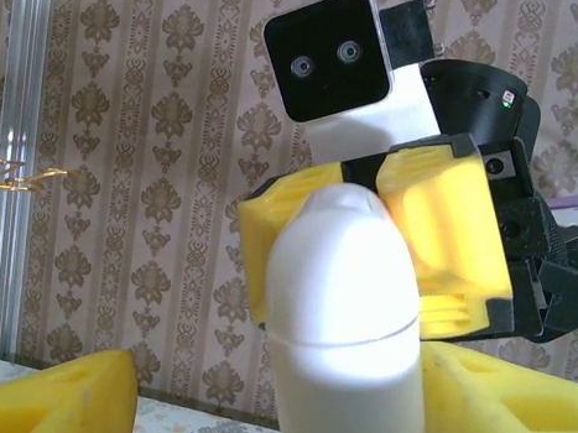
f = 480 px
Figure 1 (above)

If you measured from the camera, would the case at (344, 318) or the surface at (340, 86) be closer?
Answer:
Should be the case at (344, 318).
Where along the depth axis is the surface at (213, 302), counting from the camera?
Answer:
It's roughly 759 mm from the lens.
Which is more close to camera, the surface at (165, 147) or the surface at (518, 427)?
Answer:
The surface at (518, 427) is nearer the lens.
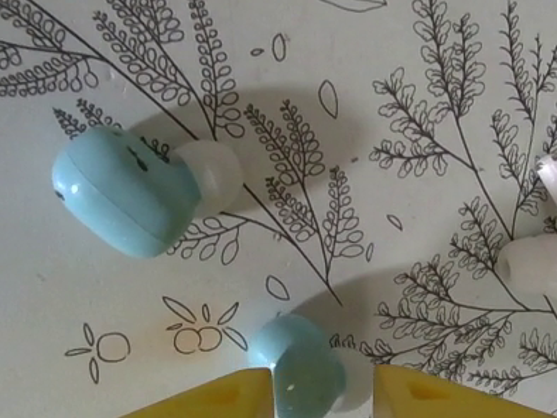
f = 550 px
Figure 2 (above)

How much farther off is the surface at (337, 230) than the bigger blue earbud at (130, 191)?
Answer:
29 mm more distance.
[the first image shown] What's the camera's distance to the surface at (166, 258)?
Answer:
Its depth is about 763 mm.
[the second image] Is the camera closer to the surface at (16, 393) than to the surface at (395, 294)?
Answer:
yes
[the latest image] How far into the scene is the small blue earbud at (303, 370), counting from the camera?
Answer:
Roughly 99 mm from the viewpoint.
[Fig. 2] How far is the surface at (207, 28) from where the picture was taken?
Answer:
That's 89 mm.
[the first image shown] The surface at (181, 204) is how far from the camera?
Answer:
Estimated at 752 mm.
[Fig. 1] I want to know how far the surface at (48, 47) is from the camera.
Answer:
I'd estimate 760 mm.
